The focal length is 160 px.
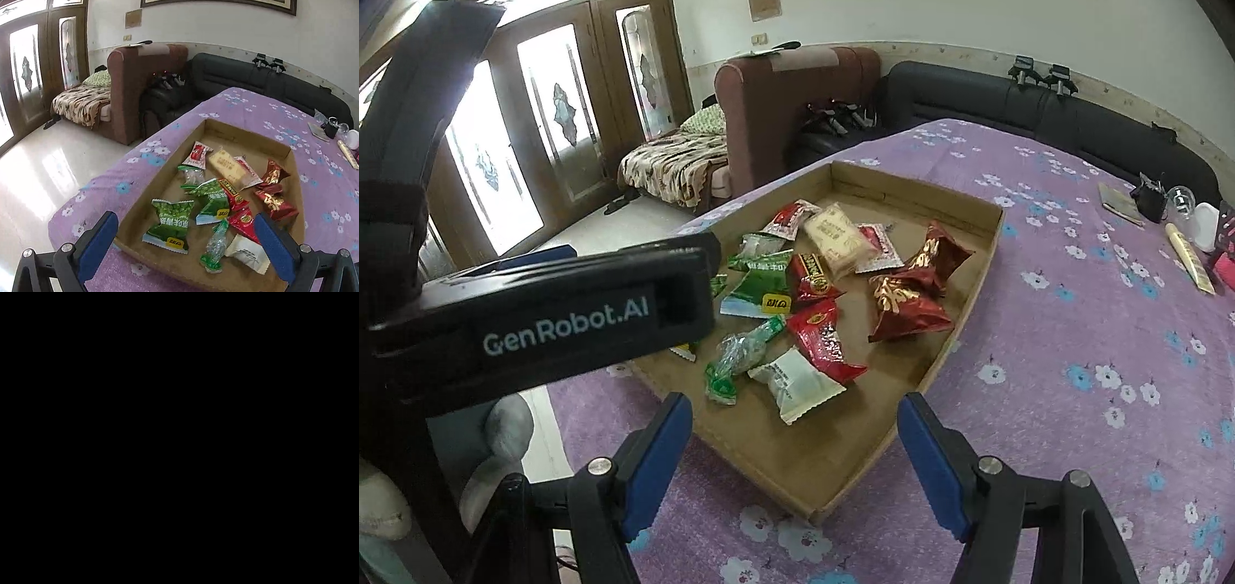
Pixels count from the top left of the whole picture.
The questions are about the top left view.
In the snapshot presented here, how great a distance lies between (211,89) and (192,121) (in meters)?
1.235

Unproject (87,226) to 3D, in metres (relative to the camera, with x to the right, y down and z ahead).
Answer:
(-0.120, 0.098, 0.168)

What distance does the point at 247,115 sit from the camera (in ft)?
1.584

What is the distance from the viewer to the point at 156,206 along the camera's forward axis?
0.611 ft

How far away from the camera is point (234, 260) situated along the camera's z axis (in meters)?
0.149

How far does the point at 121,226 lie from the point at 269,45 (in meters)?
1.876

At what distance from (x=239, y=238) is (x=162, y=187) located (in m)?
0.123

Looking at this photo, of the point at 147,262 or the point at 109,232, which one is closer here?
the point at 109,232

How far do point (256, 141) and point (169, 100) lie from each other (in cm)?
105.0

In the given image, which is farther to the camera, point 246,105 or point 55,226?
point 246,105

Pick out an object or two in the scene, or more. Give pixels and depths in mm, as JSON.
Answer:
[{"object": "shallow cardboard tray", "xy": [245, 138], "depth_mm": 335}, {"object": "snack packets", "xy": [215, 199], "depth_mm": 181}]

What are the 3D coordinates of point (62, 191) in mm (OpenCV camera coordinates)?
(-987, 345, 1089)

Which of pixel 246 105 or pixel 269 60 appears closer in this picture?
pixel 246 105

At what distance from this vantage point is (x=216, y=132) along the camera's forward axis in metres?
0.359

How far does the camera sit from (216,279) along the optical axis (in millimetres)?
132

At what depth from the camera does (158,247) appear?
16.2 cm

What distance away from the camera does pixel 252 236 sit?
0.517ft

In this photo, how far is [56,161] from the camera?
136.1cm
